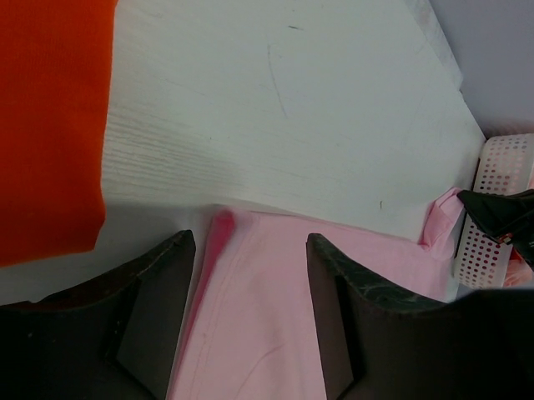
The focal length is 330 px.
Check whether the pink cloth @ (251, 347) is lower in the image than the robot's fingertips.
yes

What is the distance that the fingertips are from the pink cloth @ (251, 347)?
96mm

